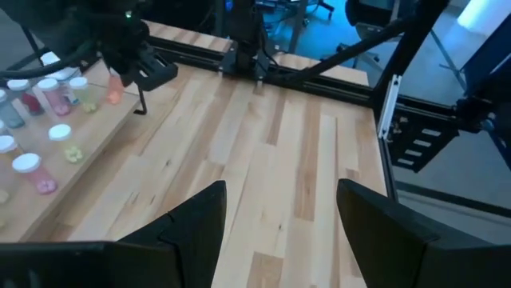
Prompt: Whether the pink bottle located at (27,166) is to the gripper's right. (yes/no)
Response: no

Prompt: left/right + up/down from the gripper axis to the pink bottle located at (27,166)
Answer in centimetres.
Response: left 29.6, then down 7.6

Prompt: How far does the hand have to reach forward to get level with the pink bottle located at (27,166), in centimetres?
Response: 19.1

